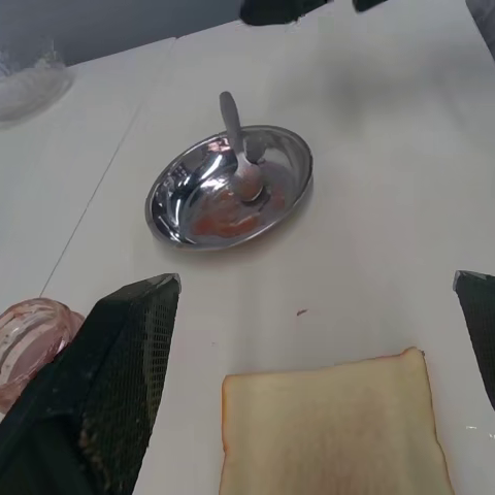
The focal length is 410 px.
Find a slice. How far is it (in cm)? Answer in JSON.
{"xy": [344, 428], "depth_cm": 19.1}
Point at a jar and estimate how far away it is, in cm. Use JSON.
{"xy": [24, 339], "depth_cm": 19.8}
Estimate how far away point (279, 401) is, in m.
0.21
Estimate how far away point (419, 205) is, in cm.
28.0
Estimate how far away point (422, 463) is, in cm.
17.4
